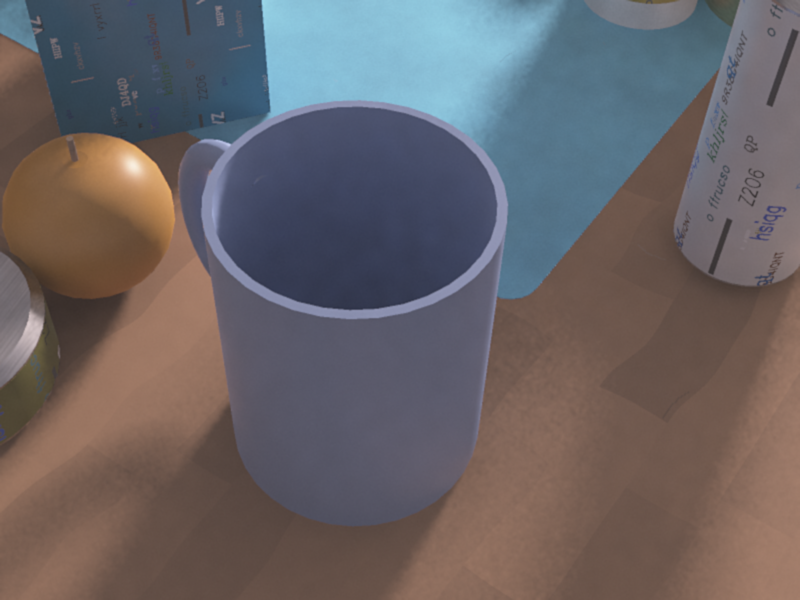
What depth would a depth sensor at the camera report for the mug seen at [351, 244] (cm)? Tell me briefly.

Around 40.9 centimetres.

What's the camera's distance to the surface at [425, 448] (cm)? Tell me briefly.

Close to 36.6 centimetres.

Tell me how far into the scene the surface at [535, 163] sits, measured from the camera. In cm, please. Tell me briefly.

Close to 50.7 centimetres.

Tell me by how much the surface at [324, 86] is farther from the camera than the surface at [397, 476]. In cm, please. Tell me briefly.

That's about 16.6 centimetres.

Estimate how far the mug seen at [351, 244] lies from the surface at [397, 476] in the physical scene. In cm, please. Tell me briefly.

Around 8.7 centimetres, point to point.

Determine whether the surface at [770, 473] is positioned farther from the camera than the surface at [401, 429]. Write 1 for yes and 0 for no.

1

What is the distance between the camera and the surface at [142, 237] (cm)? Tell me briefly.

Close to 42.3 centimetres.

